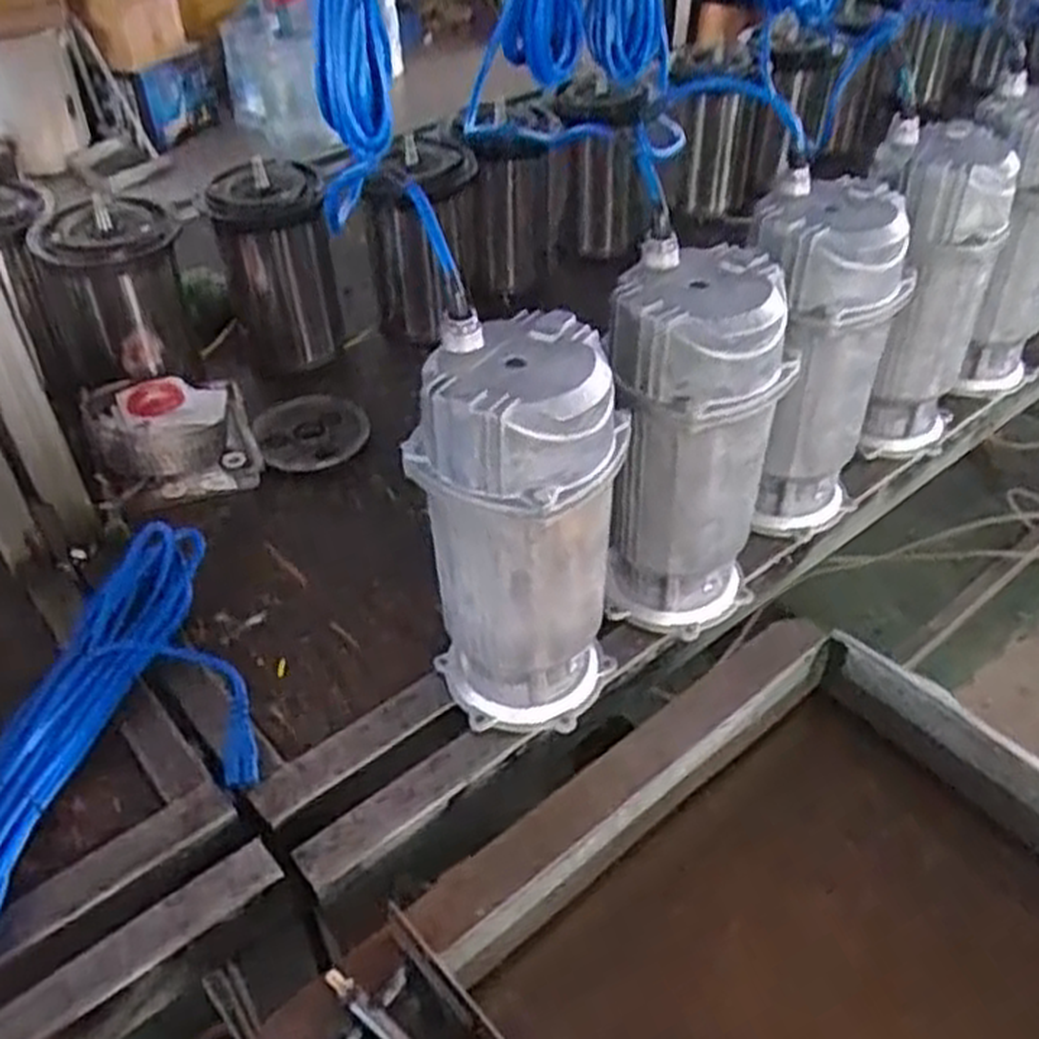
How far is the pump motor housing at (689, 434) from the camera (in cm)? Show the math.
Edge pixels: (702, 247), (697, 632)
Real size ≈ 29.8 cm
Size in pixels = √((702 − 697)² + (632 − 247)²) = 385 px
Focal length ≈ 980 px
Depth = focal length × real size / size in pixels = 980 × 29.8 / 385 = 75.9 cm
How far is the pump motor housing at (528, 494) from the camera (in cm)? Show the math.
Edge pixels: (526, 310), (526, 729)
Real size ≈ 29.7 cm
Size in pixels = 729 − 310 = 419 px
Depth = focal length × real size / size in pixels = 980 × 29.7 / 419 = 69.5 cm
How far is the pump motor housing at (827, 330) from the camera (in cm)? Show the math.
Edge pixels: (804, 170), (809, 529)
Real size ≈ 31.0 cm
Size in pixels = √((809 − 804)² + (529 − 170)²) = 359 px
Depth = focal length × real size / size in pixels = 980 × 31.0 / 359 = 84.6 cm
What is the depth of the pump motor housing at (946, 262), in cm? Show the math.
Edge pixels: (965, 121), (915, 452)
Real size ≈ 31.9 cm
Size in pixels = √((965 − 915)² + (452 − 121)²) = 335 px
Depth = focal length × real size / size in pixels = 980 × 31.9 / 335 = 93.3 cm
